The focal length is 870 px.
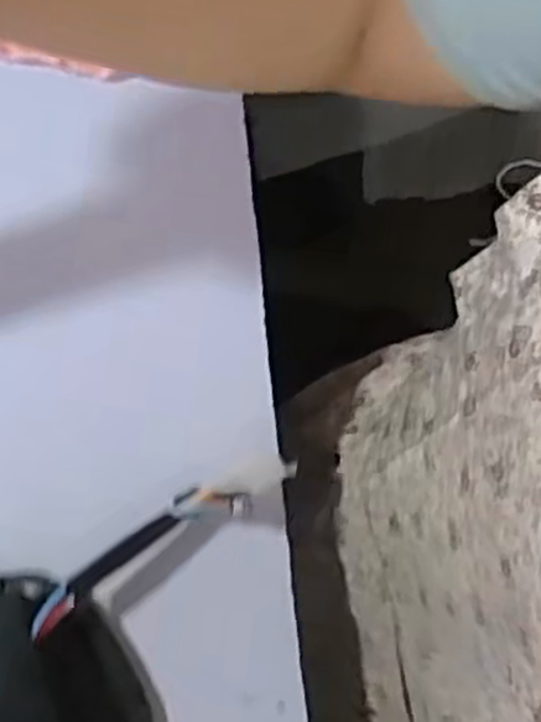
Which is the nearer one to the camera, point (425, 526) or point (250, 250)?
point (425, 526)

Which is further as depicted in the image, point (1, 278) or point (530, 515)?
point (1, 278)

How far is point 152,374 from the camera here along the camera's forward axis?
354 millimetres

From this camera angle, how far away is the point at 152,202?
0.385m

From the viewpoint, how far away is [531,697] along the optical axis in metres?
0.265

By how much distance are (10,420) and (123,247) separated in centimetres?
9.1

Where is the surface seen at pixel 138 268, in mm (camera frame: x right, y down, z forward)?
(-58, -40, 374)

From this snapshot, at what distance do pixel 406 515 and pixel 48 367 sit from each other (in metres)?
0.154

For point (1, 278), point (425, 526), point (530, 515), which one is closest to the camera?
point (530, 515)

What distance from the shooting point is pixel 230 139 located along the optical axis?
1.306 feet

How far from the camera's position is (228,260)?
1.250 feet

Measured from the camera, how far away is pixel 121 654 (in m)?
0.323

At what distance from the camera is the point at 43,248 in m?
0.368

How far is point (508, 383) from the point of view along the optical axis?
271 millimetres

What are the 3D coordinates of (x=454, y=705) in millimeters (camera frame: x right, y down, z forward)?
(64, 121, 307)

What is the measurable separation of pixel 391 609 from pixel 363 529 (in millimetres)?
34

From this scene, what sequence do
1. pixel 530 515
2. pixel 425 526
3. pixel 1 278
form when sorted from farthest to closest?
pixel 1 278 > pixel 425 526 > pixel 530 515

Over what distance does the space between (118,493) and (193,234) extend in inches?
4.71

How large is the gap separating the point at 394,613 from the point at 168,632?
0.093 meters

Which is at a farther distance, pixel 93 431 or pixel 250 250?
pixel 250 250

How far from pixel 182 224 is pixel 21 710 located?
0.694 ft

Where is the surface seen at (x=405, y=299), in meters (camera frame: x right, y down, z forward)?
(0.090, -0.041, 0.618)

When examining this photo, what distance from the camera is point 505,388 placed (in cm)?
27.2
